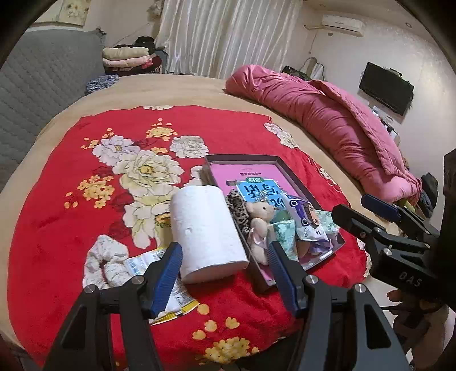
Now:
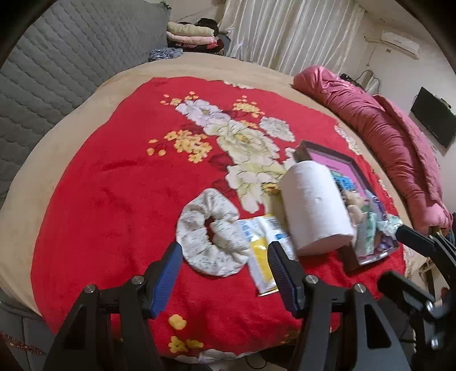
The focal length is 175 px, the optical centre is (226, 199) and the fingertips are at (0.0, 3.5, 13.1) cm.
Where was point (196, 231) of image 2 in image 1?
[94, 274]
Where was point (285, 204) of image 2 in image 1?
[172, 234]
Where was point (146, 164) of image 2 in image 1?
[64, 217]
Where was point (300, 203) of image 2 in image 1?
[176, 235]
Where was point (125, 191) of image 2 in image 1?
[50, 246]
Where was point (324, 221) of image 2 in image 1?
[193, 254]
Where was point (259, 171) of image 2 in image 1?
[155, 203]
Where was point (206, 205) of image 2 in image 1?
[97, 251]
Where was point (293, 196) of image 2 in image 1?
[173, 227]
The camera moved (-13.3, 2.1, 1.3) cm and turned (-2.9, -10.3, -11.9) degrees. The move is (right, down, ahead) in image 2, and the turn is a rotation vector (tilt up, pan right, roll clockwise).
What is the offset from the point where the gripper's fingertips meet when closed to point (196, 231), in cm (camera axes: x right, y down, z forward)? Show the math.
Same point in image 1: (94, 274)
Lens distortion: too large to triangulate
Depth by eye ≈ 19.9 cm
Right of the camera ≈ -3.4 cm
Down from the camera ≈ 3.8 cm
Offset = (right, down, depth) − fingertips = (-3.4, 3.8, 19.9) − (0.0, 3.5, 13.1) = (-3.4, 0.3, 6.8) cm
Would closing now pinch that exact spot? no
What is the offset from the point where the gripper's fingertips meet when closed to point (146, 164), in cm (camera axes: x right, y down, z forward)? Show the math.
Same point in image 1: (64, 217)
Lens distortion: too large to triangulate
Depth by eye ≈ 26.3 cm
Right of the camera ≈ -13.0 cm
Down from the camera ≈ -5.7 cm
Offset = (right, down, depth) − fingertips = (-13.0, -5.7, 26.3) − (0.0, 3.5, 13.1) = (-13.0, -9.2, 13.2) cm
Would closing now pinch that exact spot? no
